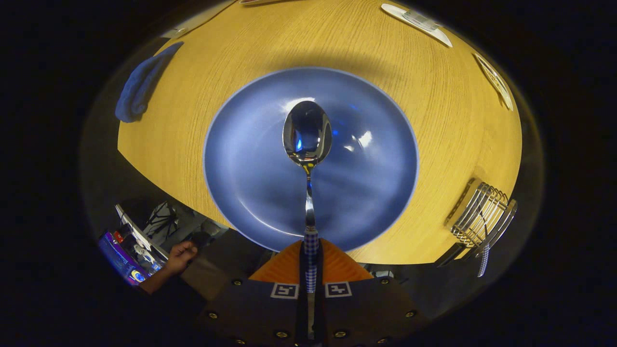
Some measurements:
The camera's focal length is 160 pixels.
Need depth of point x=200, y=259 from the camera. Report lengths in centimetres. 27.0 centimetres
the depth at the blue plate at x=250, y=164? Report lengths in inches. 6.0 inches
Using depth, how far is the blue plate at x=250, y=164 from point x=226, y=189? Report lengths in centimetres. 4.0 centimetres
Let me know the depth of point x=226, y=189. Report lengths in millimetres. 149 millimetres
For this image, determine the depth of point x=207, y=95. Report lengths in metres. 0.129 metres
